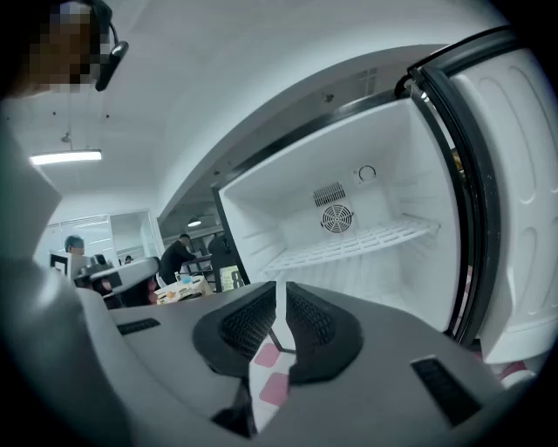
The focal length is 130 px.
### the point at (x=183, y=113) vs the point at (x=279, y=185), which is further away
point at (x=183, y=113)

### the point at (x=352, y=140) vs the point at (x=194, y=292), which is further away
point at (x=194, y=292)

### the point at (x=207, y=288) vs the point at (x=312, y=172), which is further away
point at (x=207, y=288)

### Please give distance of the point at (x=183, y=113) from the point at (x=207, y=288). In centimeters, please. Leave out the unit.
236.2

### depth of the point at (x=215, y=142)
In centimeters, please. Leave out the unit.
124.2

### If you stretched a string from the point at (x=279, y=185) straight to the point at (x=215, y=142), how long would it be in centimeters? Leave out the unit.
138.4

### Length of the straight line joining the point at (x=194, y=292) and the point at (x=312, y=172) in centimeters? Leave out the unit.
147.9

